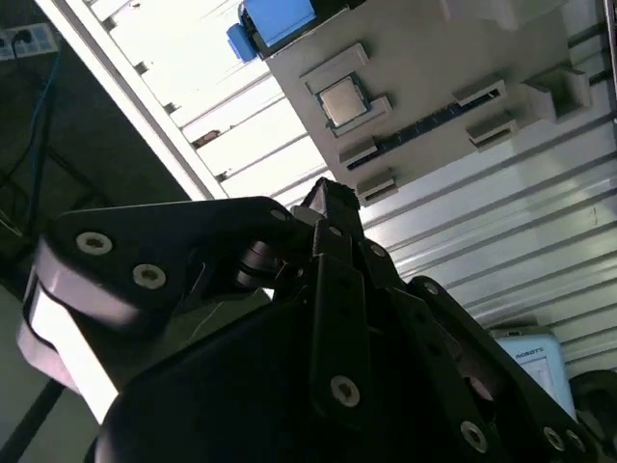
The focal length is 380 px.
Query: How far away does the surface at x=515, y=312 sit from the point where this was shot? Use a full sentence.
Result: The surface at x=515, y=312 is at a depth of 46.4 cm.
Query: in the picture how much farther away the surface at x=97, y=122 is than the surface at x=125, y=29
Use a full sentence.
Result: In this image, the surface at x=97, y=122 is behind the surface at x=125, y=29 by roughly 88.1 cm.
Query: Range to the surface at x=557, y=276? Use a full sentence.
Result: From where the picture was taken, the surface at x=557, y=276 is about 43.3 cm away.
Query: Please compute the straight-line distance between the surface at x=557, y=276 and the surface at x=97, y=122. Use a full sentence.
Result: The segment joining the surface at x=557, y=276 and the surface at x=97, y=122 has a length of 128.2 cm.
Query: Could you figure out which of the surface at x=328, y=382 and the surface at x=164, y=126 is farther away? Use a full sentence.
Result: For the surface at x=328, y=382 versus the surface at x=164, y=126, the deeper object is the surface at x=164, y=126.
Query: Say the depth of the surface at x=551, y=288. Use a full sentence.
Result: The surface at x=551, y=288 appears at a camera distance of 44.3 cm.
